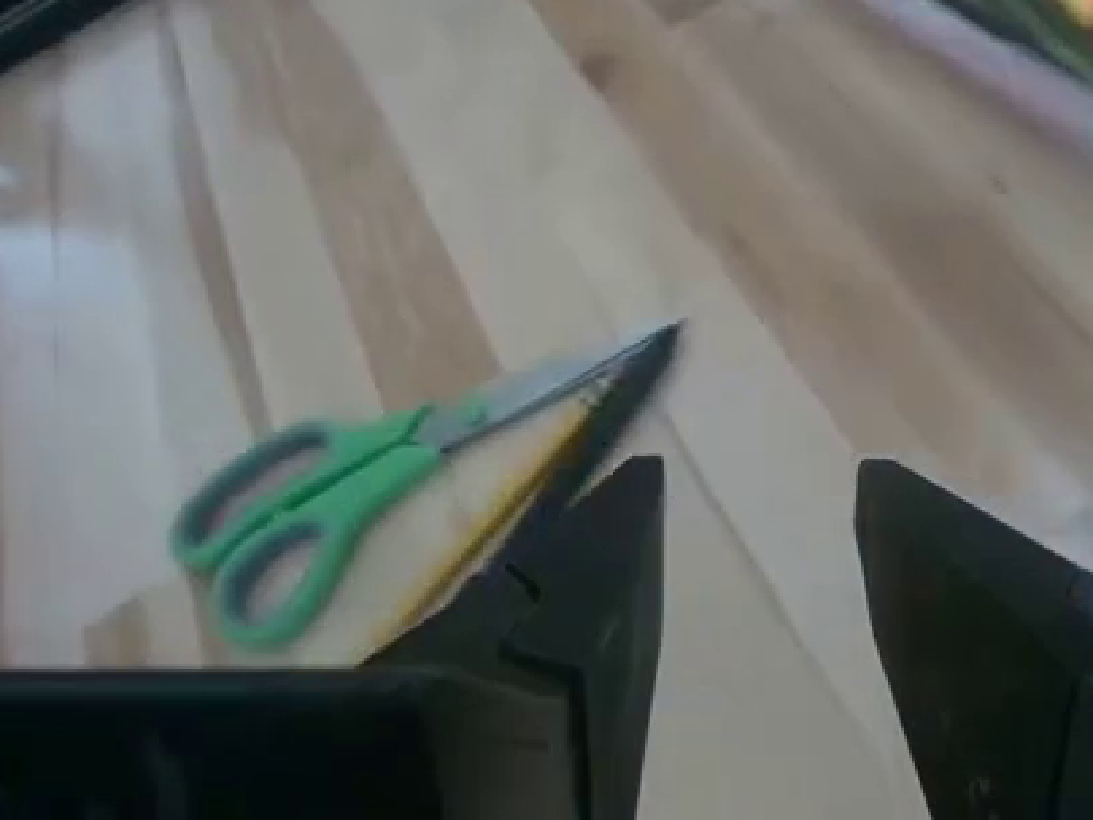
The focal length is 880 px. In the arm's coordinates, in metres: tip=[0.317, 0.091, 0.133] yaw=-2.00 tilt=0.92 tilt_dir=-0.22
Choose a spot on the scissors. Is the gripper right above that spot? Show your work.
Scissors: pixel (395, 470)
Spot straight below the gripper: (868, 686)
Error right in the picture ≈ -0.151 m
Error up in the picture ≈ 0.074 m
Picture right, in the arm's axes = (cos(yaw), sin(yaw)) = (cos(-2.00), sin(-2.00)) = (-0.416, -0.909)
Picture up, in the arm's axes = (-sin(yaw), cos(yaw)) = (0.909, -0.416)
Move = error right * picture right + error up * picture up = -0.151 * (-0.416, -0.909) + 0.074 * (0.909, -0.416) = (0.130, 0.106) m
Goal = tip + move = (0.317, 0.091) + (0.130, 0.106) = (0.447, 0.197) m
Length of the move = sqrt(0.130^2 + 0.106^2) = 0.168 m
Lined up (within 0.02 m)? 0.168 >= 0.02, so no
